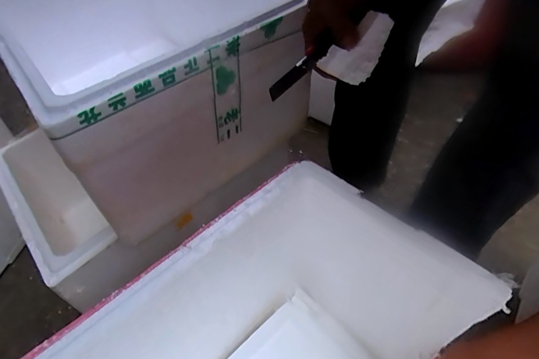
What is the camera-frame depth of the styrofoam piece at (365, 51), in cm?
39.4
